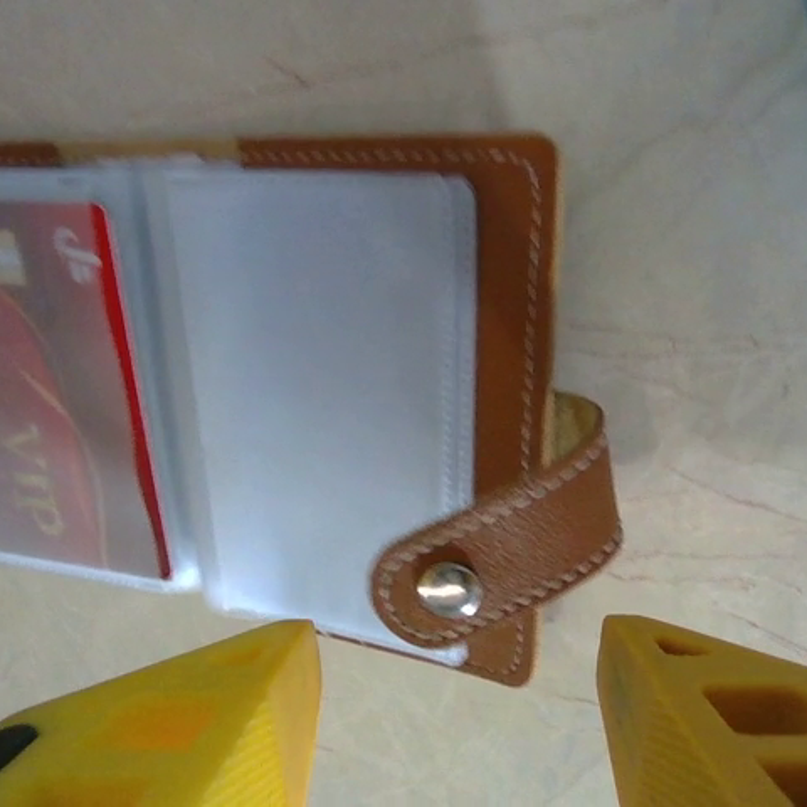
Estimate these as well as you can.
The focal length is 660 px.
Question: Suppose two copies of the red credit card @ (19, 298) slid sideways at the same speed in opposite directions. Which way, right or left, is the one that exits the photo first going?
(A) left (B) right
Answer: A

Question: To check whether a tray fits between them, you run a ruler from the red credit card @ (19, 298) toward the wallet. Which way in the picture does it point, right or left?
(A) left (B) right
Answer: B

Question: Sorting the image centre and the wallet by x ascending, which comes first, the centre or the object?
(A) the centre (B) the object
Answer: B

